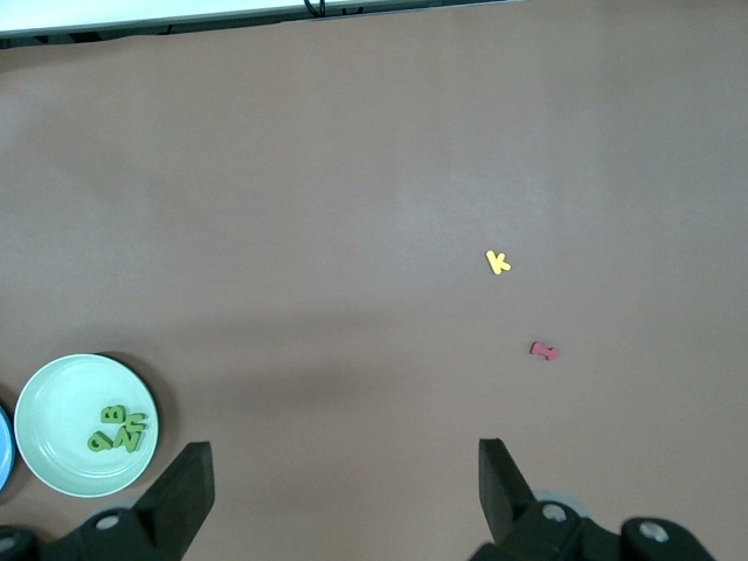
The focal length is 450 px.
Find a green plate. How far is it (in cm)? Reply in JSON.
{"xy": [63, 397], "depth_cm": 63.0}
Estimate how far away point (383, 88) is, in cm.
60.5
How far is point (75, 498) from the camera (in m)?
0.65
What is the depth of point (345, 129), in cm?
60.9
